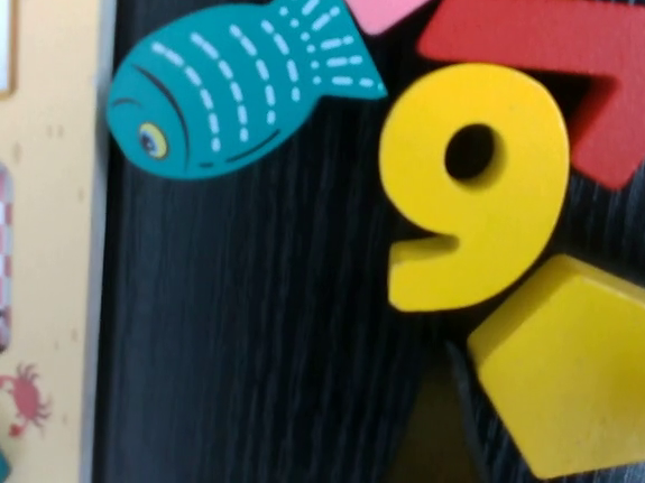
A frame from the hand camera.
Prompt: Along its longest axis, how long is the teal fish near column 223, row 91? A rough figure will do.
Response: 0.04 meters.

Prompt: Can you tell whether the teal fish near column 223, row 91 is broader than 0.009 meters?
Response: Yes.

Prompt: What's the straight distance from the teal fish near column 223, row 91 over to the yellow pentagon near column 583, row 378? A rough figure will do.
Response: 0.07 meters.

